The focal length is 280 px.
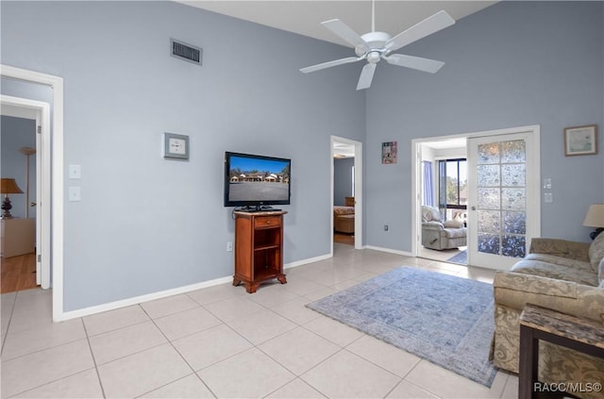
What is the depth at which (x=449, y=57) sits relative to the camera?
14.5 feet

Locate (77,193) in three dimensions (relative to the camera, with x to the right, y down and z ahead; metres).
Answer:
(-2.01, -0.05, 2.48)

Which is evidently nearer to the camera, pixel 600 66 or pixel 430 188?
pixel 600 66

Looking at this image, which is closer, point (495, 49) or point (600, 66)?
point (600, 66)

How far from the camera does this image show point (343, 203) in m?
11.0

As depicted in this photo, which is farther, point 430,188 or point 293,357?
point 430,188

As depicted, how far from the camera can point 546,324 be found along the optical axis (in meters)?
1.26

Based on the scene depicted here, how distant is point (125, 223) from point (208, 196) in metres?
0.87

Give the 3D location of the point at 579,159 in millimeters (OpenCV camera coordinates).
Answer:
(3381, -482, 3357)

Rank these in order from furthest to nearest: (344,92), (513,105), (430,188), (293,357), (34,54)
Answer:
(430,188) > (344,92) > (513,105) > (34,54) > (293,357)

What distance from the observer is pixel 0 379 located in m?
1.67

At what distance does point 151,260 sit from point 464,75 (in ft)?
16.4

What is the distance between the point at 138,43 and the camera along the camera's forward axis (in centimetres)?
276

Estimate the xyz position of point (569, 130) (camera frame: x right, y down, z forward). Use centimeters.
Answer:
(329, -85, 339)

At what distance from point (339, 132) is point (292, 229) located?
1956 millimetres

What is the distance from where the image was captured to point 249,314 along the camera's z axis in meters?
2.59

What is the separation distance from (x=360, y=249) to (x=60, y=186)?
453 cm

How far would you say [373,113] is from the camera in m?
5.37

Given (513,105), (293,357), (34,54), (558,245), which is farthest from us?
(513,105)

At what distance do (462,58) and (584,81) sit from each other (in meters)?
1.53

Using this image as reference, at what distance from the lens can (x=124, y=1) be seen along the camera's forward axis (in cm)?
267

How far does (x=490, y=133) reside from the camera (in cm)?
404

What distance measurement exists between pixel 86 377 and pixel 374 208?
469 centimetres
